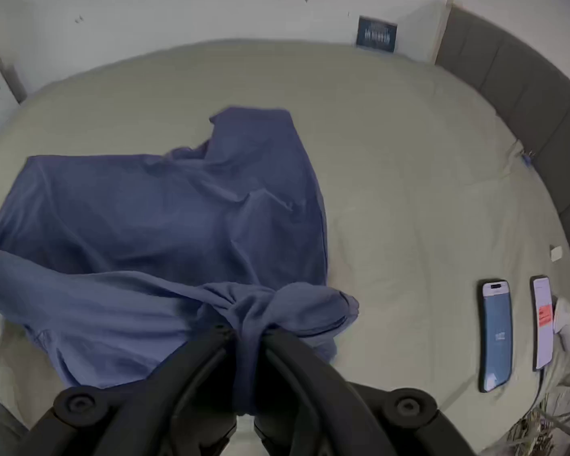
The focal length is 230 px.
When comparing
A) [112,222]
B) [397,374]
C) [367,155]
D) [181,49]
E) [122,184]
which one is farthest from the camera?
[181,49]

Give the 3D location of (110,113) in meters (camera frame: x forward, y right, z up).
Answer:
(0.369, -0.386, 0.258)

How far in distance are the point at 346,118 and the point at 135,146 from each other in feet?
1.23

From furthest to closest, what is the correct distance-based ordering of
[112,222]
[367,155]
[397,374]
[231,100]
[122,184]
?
[231,100]
[367,155]
[122,184]
[112,222]
[397,374]

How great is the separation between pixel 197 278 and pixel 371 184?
0.817 feet

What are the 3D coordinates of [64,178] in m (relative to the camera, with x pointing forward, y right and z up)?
(0.253, -0.366, 0.079)

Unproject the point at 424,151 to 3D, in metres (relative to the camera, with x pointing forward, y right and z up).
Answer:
(0.347, 0.252, 0.128)

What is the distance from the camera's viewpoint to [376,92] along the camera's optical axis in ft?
1.46

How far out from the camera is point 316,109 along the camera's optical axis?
0.38 meters

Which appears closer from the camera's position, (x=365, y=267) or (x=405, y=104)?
(x=365, y=267)

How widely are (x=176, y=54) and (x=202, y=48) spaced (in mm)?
96

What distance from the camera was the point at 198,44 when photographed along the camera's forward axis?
25.71 inches

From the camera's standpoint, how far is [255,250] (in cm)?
22.9

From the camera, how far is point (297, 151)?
308mm

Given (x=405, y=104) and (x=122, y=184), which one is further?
(x=405, y=104)

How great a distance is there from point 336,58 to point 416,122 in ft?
1.20

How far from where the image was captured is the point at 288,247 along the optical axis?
23.9cm

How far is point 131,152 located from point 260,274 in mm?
296

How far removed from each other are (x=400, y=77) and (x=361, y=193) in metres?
0.51

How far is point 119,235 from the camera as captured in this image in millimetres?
227

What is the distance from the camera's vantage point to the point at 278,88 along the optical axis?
1.388 ft

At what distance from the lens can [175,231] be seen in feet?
0.77

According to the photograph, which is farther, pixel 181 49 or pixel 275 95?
pixel 181 49
